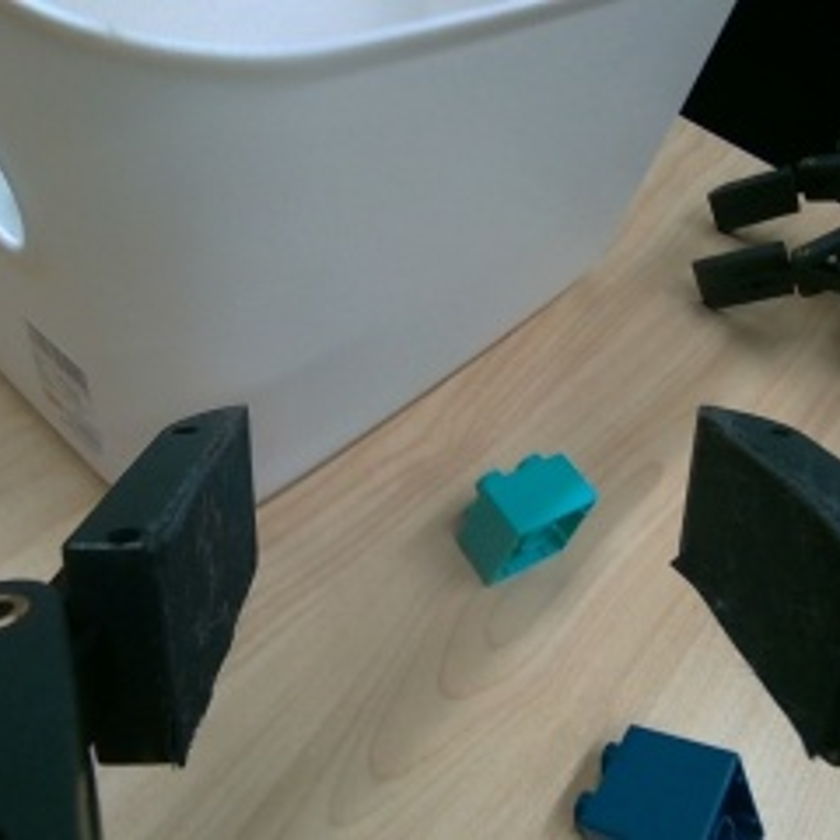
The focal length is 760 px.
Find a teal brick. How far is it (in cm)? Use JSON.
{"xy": [523, 516], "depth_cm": 21.7}
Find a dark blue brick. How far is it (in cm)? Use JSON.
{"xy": [670, 792], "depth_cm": 18.2}
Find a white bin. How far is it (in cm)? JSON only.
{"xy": [320, 211], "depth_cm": 14.8}
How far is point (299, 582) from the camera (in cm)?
22.4
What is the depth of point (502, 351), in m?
0.308
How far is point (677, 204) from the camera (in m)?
0.413
